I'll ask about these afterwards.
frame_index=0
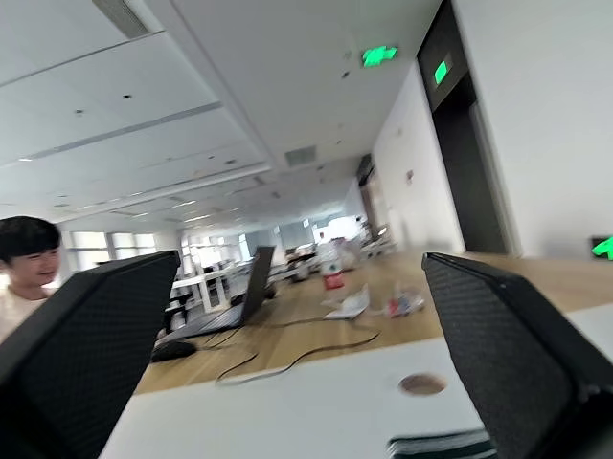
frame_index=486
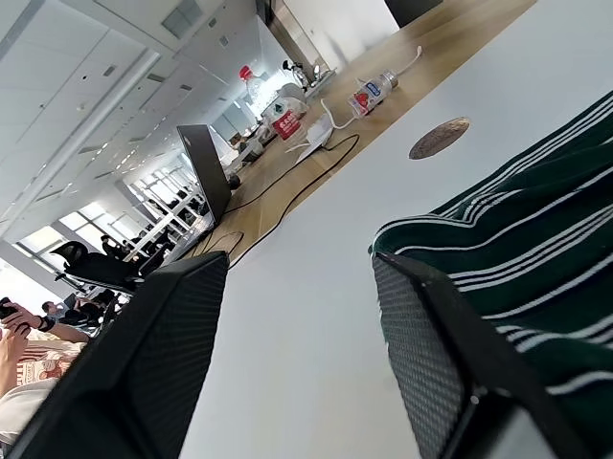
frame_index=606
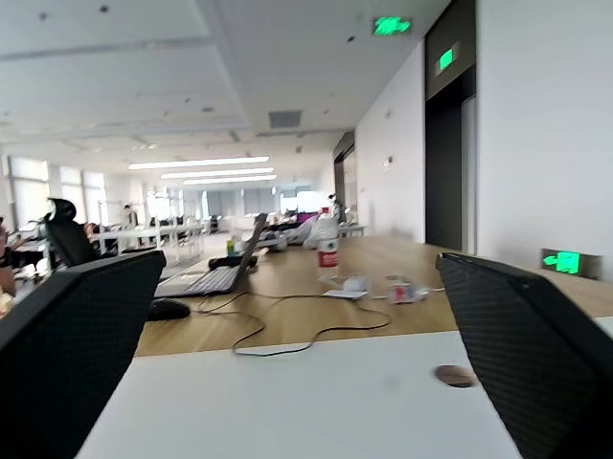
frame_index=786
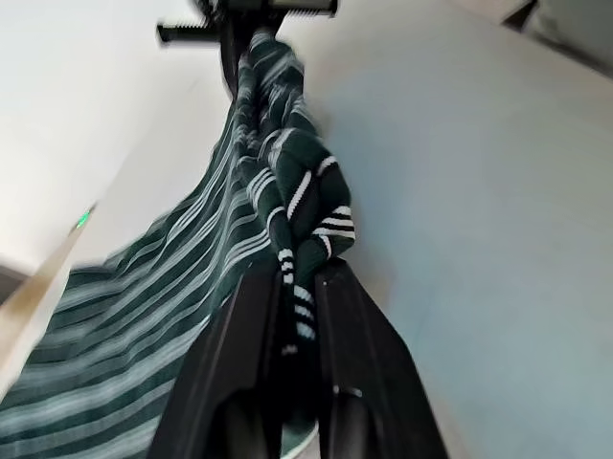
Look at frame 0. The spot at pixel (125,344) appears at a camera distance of 6.7 centimeters.
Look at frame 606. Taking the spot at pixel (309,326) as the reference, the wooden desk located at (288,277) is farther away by 39.0 centimeters.
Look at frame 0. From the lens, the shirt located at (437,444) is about 23.7 centimeters away.
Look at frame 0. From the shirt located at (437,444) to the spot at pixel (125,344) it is 26.5 centimeters.
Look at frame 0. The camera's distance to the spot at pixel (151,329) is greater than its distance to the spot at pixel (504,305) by 2.1 centimeters.
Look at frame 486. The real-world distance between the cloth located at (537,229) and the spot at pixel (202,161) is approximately 74.5 centimeters.
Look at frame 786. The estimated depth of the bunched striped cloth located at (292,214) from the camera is 8.9 centimeters.
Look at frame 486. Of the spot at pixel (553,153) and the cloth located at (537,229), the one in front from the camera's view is the cloth located at (537,229).
